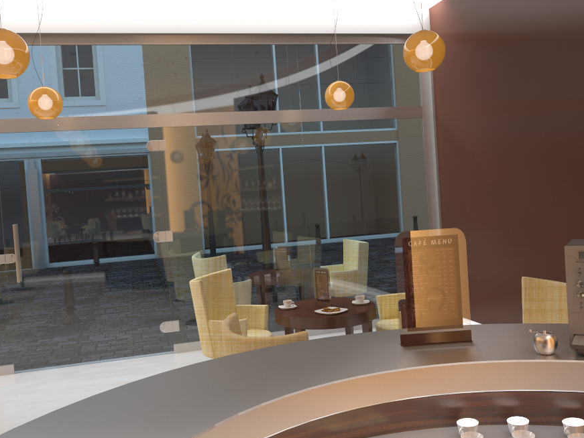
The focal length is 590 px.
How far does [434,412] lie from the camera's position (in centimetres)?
210

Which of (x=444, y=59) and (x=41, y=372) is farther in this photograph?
(x=444, y=59)

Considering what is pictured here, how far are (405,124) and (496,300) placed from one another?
235 centimetres

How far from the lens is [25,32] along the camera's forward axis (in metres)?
6.02

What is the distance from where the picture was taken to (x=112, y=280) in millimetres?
6387

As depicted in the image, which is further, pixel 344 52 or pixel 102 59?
pixel 344 52

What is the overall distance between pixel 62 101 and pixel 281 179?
2561mm

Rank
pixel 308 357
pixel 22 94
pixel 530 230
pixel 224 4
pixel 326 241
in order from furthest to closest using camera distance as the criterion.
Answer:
pixel 326 241
pixel 224 4
pixel 22 94
pixel 530 230
pixel 308 357

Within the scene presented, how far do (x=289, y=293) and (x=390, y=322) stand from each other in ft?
5.88

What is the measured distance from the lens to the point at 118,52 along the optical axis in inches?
250

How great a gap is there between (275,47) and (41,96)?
8.97 ft

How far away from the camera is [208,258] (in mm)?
6649

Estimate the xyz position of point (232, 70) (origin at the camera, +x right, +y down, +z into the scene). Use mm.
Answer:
(-665, -1674, 6671)

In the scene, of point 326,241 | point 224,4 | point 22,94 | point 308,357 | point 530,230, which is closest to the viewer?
point 308,357

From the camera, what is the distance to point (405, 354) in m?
2.05

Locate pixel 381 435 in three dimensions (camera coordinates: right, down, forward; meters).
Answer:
(0.31, 0.75, 2.07)

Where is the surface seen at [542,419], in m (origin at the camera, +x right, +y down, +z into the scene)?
(0.86, 0.69, 2.08)

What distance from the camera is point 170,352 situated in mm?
6567

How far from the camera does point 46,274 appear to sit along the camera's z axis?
6212mm

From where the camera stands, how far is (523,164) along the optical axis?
5.67 m

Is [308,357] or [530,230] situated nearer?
[308,357]

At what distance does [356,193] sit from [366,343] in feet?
16.2

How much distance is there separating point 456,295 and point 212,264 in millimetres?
4739
